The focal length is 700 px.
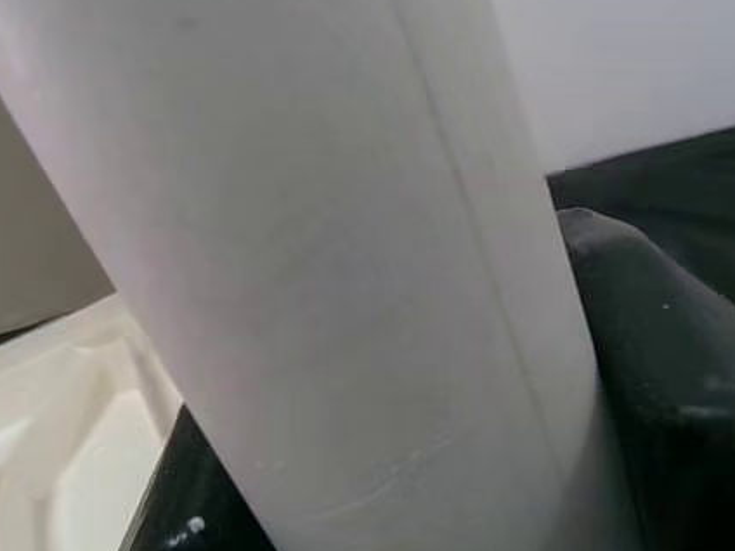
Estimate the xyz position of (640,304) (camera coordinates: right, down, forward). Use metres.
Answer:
(0.024, 0.002, 0.061)

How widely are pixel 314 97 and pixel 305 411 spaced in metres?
0.03

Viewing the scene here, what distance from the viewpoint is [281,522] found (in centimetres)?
6.0

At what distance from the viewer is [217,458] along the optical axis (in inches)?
2.46

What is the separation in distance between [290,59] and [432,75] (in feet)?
0.04

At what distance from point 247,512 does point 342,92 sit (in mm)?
37

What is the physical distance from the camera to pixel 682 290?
0.06 metres

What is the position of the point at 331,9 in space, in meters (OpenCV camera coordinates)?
(-0.003, -0.024, 0.061)

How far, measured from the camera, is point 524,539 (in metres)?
0.06

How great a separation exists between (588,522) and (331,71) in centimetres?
4.6

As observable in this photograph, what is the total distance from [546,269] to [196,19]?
36 mm

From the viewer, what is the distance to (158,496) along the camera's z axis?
2.47 inches

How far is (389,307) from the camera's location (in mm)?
54

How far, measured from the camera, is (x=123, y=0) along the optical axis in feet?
0.20

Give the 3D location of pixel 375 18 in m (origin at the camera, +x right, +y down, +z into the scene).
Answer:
(0.001, -0.023, 0.063)

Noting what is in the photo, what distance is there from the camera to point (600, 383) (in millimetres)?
61

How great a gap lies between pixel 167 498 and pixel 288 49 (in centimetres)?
4.0

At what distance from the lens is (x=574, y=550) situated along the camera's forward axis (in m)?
0.06
